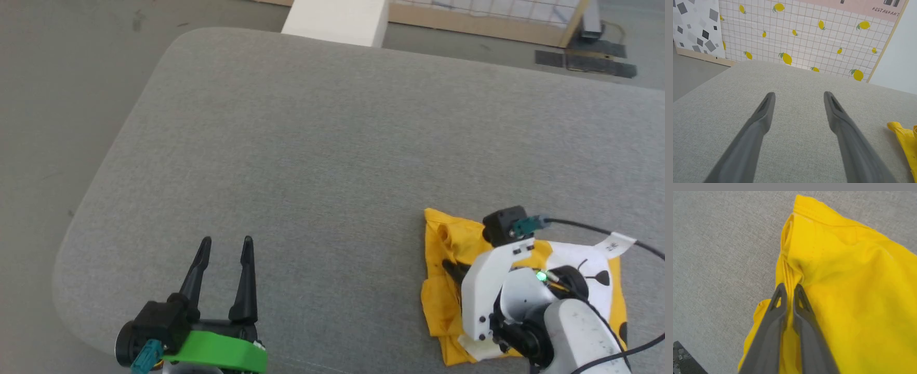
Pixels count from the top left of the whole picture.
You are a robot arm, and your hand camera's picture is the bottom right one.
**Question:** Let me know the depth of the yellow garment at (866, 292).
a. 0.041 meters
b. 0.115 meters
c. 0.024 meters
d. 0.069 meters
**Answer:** b.

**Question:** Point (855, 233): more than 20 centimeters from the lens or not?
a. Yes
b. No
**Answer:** b.

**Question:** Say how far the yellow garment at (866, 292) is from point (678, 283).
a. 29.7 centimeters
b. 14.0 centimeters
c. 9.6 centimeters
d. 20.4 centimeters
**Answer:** d.

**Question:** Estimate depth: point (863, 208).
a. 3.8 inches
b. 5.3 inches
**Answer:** b.

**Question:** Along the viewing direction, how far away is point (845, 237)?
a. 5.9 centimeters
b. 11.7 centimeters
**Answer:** b.

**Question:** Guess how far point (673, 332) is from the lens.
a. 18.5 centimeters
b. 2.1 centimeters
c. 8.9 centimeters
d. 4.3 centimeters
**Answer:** a.

